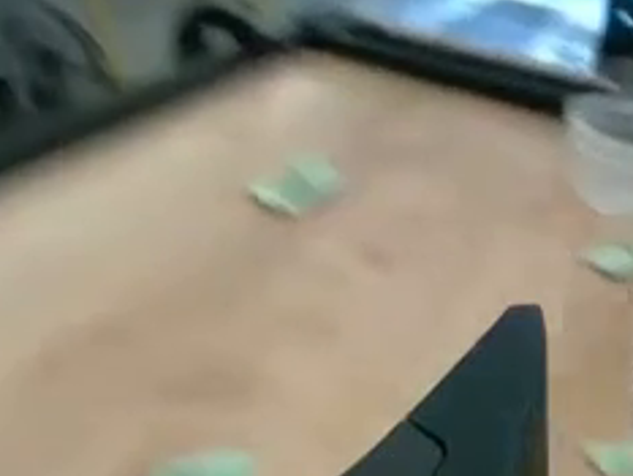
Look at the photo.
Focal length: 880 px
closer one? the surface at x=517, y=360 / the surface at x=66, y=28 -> surface at x=517, y=360
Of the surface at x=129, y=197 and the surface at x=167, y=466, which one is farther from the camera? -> surface at x=129, y=197
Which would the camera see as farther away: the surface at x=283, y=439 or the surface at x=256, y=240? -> surface at x=256, y=240
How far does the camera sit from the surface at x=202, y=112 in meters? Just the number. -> 0.636
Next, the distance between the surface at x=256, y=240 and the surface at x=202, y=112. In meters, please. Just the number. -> 0.184
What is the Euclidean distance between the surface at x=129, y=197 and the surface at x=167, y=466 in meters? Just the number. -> 0.212
